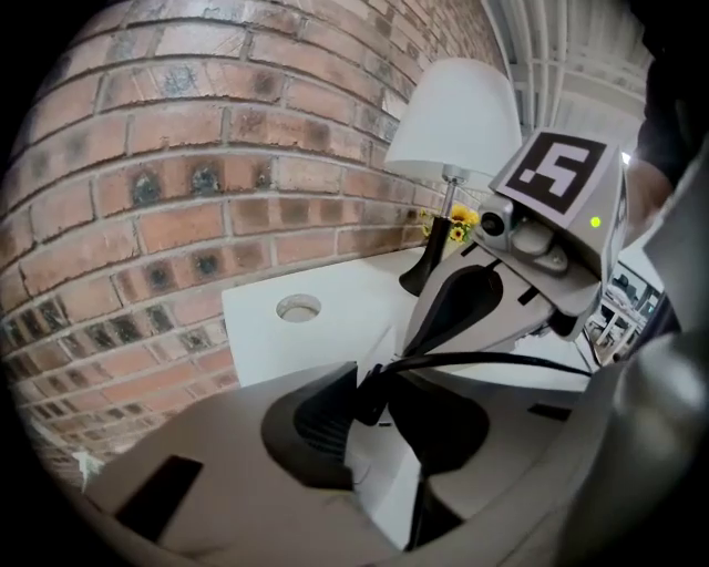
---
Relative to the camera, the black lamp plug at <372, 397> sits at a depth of 8.9 cm.
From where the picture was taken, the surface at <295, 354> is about 14.7 cm away.
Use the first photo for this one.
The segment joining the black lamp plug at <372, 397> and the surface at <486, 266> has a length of 11.8 cm.
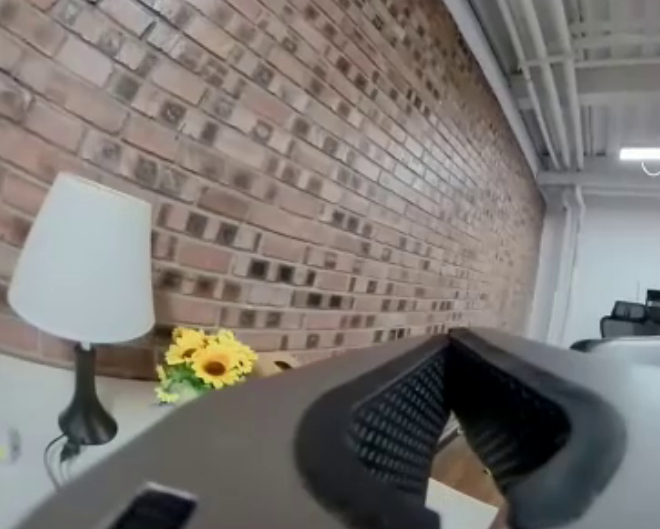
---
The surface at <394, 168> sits 90.8 cm from the camera.
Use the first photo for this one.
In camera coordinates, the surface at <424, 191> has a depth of 45.9 cm.
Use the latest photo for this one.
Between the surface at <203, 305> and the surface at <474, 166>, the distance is 137.6 cm.
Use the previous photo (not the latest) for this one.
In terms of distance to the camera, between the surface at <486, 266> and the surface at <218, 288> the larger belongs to the surface at <218, 288>.
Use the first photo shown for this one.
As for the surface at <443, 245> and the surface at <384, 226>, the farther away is the surface at <384, 226>.
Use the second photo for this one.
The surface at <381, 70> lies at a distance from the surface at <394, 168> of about 34.7 cm.
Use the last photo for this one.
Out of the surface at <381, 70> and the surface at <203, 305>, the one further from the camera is the surface at <381, 70>.
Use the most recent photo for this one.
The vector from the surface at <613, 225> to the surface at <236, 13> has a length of 374.1 cm.
